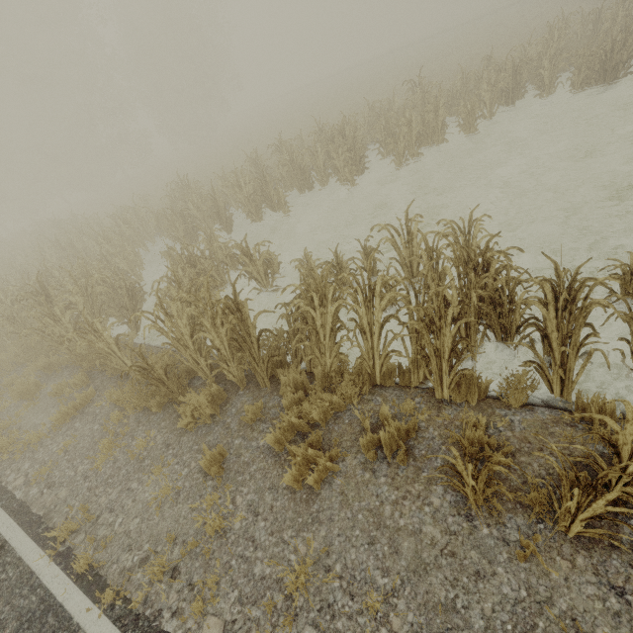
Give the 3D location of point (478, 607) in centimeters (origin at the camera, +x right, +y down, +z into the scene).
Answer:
(126, 228, 247)

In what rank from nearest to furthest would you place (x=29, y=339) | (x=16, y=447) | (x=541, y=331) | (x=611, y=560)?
(x=611, y=560)
(x=541, y=331)
(x=16, y=447)
(x=29, y=339)

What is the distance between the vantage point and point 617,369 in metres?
4.19

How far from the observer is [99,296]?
29.3 ft

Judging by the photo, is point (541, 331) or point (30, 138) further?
point (30, 138)

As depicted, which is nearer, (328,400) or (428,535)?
(428,535)

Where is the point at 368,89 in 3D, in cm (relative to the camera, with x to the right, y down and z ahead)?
(382, -1672, 2331)

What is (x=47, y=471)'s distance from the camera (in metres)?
5.29

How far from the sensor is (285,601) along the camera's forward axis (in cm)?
291

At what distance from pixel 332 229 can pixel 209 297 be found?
624 centimetres

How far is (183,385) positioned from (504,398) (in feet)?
16.6

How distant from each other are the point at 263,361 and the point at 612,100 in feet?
45.7

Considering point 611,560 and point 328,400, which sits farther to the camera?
point 328,400

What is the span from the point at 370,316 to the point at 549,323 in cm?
206

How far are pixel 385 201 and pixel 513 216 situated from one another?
13.3ft

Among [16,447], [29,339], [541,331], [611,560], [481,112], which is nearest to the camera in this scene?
[611,560]

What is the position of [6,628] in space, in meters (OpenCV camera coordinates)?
(-3.34, 3.36, 3.40)

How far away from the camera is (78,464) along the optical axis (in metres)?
5.17

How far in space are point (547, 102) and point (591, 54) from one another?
149 centimetres

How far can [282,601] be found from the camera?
9.58 feet

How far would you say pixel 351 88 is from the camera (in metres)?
28.6

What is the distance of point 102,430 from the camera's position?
5.59m

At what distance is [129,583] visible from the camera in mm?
3480
